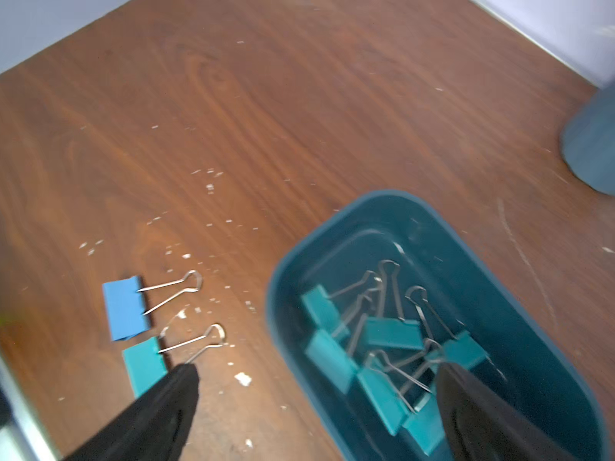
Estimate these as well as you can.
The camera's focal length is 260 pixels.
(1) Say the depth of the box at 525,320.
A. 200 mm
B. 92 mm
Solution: A.
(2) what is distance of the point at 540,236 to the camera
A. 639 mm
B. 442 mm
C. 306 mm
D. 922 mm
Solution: C.
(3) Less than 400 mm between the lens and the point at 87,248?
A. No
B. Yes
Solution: B.
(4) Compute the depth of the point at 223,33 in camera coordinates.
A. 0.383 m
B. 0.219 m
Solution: A.
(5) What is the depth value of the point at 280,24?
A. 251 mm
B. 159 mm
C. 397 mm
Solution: C.
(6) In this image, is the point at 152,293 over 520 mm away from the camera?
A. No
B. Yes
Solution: A.
